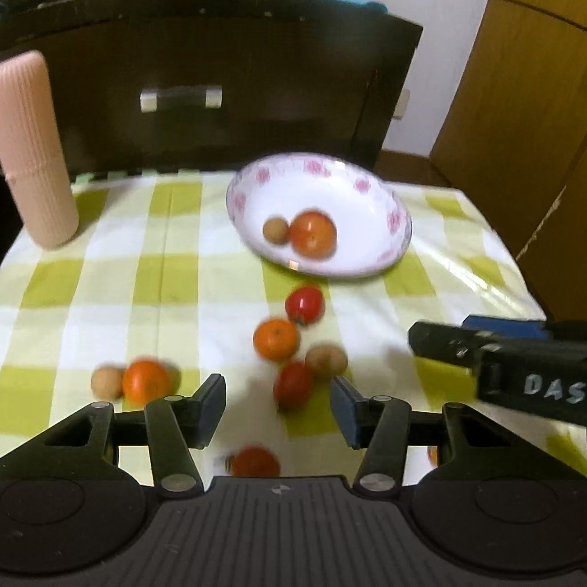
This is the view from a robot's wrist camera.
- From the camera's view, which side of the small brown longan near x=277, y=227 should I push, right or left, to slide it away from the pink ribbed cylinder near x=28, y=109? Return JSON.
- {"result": "left"}
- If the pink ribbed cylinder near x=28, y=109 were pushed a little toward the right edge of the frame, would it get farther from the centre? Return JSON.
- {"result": "no"}
